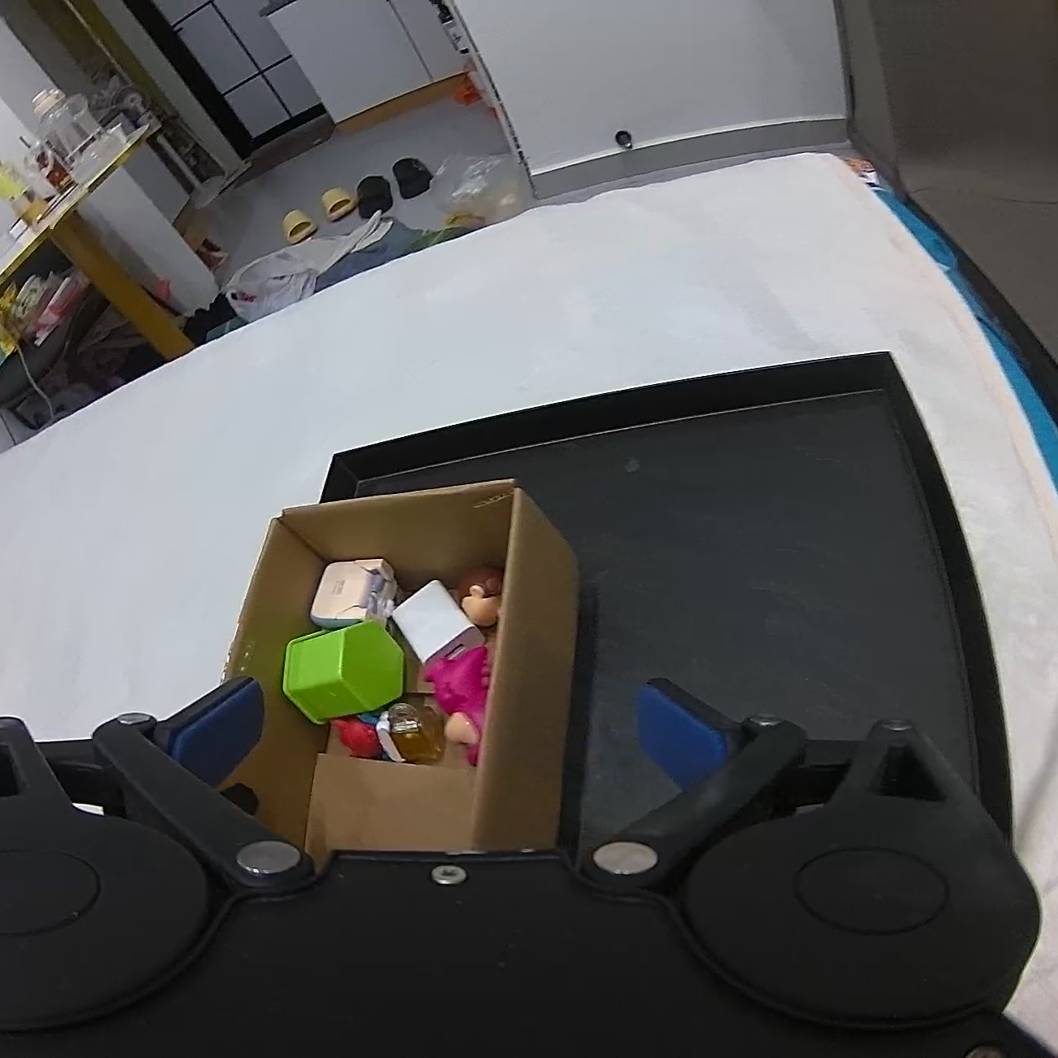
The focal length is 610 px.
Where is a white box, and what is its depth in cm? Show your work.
Position in the image: (436, 623)
Edge pixels: (408, 645), (460, 609)
Span in the image = √((460 - 408)² + (645 - 609)²) = 63 px
True span ≈ 3.5 cm
Depth = focal length · true span / span in the image = 610 · 3.5 / 63 = 33.9 cm
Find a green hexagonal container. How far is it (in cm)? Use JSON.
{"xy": [343, 672], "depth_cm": 29.0}
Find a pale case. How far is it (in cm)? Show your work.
Position in the image: (347, 588)
Edge pixels: (315, 594), (398, 591)
Span in the image = √((398 - 315)² + (594 - 591)²) = 83 px
True span ≈ 4.9 cm
Depth = focal length · true span / span in the image = 610 · 4.9 / 83 = 36.0 cm
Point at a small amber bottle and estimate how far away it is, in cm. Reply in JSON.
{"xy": [416, 733], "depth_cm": 30.0}
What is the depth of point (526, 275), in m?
0.511
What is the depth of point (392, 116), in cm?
209.0
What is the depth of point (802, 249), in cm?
39.6
